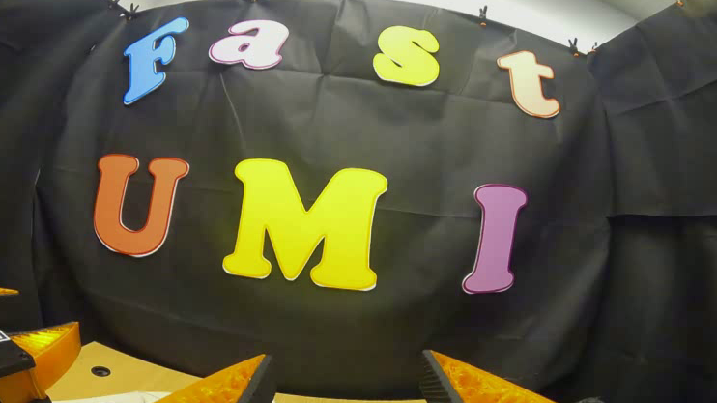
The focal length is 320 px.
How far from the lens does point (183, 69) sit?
754 mm

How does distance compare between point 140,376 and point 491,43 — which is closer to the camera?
point 140,376

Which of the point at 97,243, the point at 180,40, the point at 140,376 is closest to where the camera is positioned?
the point at 140,376

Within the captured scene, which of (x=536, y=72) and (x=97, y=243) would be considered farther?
(x=536, y=72)

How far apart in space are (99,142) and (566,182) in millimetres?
1402

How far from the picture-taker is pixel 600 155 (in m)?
0.769

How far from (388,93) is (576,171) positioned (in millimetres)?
621

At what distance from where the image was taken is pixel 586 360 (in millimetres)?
615

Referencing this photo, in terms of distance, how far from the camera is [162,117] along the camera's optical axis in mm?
714

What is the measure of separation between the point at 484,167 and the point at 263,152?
1.873 ft

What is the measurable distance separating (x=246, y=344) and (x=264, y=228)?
1.072 ft

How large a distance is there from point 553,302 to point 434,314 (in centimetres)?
37.4

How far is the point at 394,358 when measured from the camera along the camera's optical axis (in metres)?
0.675

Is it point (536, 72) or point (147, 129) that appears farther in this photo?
point (536, 72)

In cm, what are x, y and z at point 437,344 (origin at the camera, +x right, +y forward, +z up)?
(20.4, 69.0, -40.8)

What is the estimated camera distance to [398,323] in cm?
68.5

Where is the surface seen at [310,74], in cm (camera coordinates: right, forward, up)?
(-13.3, 81.2, 41.3)

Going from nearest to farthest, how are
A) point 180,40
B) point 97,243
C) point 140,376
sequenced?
1. point 140,376
2. point 97,243
3. point 180,40

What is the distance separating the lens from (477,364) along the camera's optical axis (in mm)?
690

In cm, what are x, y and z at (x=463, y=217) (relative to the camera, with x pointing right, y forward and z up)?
(26.2, 74.1, -4.4)

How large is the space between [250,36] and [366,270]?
0.864 m

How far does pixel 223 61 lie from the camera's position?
2.540 ft

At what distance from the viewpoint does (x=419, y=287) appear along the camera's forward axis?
2.297 feet
